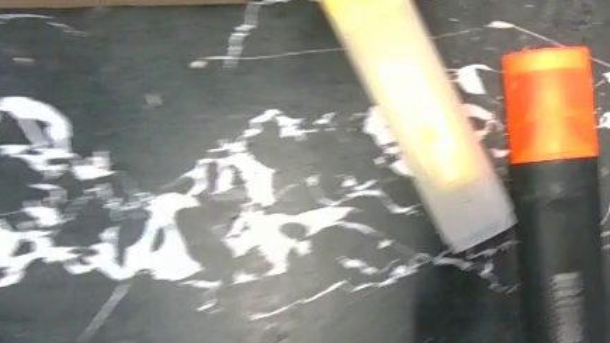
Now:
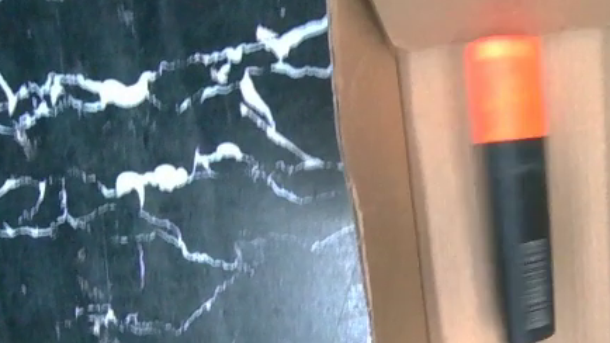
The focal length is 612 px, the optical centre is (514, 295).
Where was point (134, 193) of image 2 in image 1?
out of view
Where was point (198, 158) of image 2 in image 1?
out of view
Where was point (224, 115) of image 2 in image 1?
out of view
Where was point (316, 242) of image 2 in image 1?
out of view
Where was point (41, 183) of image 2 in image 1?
out of view
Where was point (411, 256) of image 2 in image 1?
out of view
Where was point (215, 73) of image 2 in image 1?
out of view
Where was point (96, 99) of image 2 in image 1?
out of view
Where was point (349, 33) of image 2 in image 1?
out of view
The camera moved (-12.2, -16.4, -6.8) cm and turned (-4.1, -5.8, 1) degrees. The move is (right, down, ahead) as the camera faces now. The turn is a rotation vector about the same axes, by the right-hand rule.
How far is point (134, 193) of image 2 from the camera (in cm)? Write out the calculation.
Same point in image 1: out of view, so can't triangulate
Depth by eye: about 23.5 cm
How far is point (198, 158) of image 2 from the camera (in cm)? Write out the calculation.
Same point in image 1: out of view, so can't triangulate
Depth by eye: about 23.1 cm
